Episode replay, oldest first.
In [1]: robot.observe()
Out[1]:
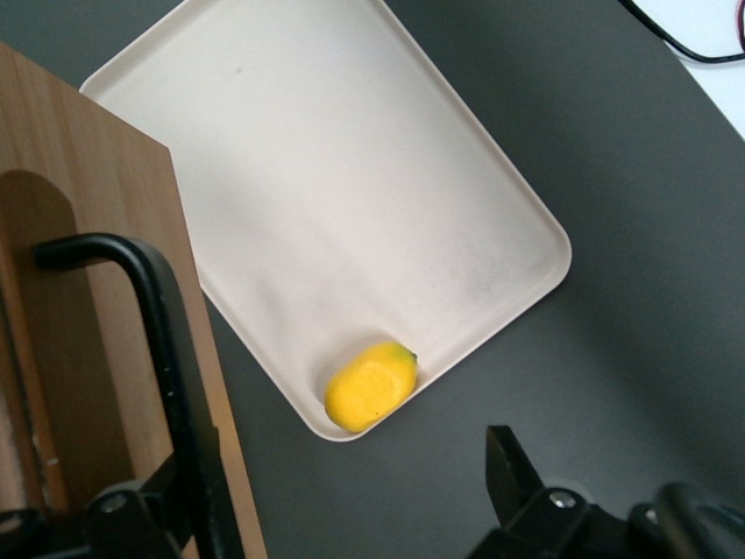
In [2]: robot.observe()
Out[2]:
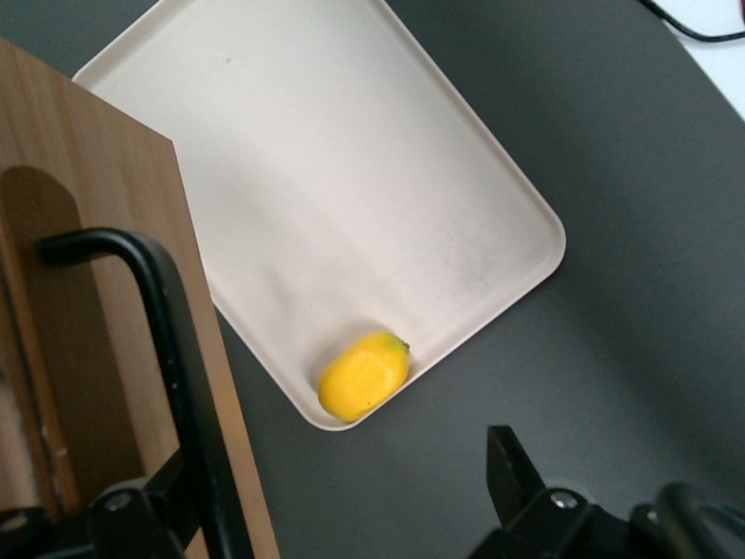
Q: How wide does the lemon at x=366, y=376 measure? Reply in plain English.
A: 5 cm wide.
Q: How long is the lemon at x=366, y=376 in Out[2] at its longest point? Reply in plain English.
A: It measures roughly 8 cm.
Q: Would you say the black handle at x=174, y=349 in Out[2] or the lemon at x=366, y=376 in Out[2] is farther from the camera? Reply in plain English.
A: My answer is the lemon.
